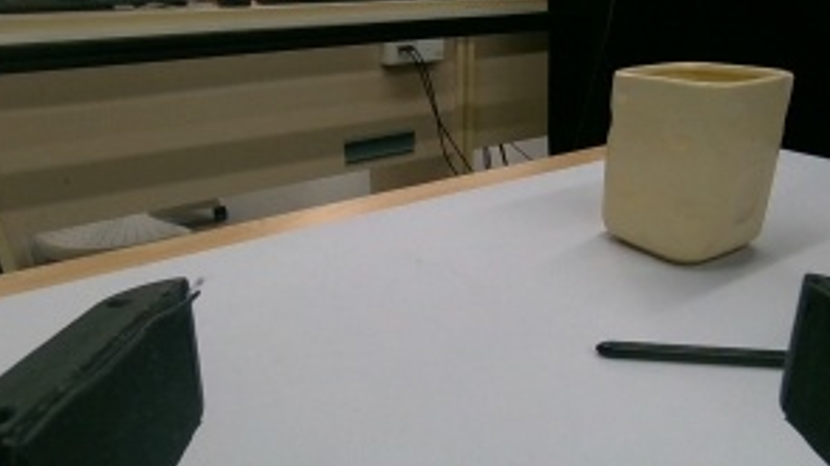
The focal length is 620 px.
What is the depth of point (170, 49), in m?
1.019
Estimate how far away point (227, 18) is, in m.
1.329
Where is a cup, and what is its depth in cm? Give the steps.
Position in the image: (695, 111)
Edge pixels: (609, 152), (774, 170)
Size in the image = √((774 - 609)² + (170 - 152)²) = 166 px
Physical size ≈ 9.7 cm
Distance = focal length × physical size / size in the image = 620 × 9.7 / 166 = 36.2 cm
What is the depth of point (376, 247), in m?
0.417
